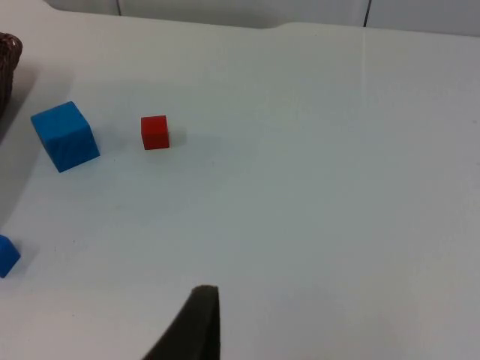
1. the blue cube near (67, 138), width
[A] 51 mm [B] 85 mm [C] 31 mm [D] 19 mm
[A] 51 mm
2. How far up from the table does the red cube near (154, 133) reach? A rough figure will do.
29 mm
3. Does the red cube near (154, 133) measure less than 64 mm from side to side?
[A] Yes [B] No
[A] Yes
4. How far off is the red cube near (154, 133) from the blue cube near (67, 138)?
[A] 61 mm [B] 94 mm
[B] 94 mm
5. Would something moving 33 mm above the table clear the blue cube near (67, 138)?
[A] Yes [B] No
[B] No
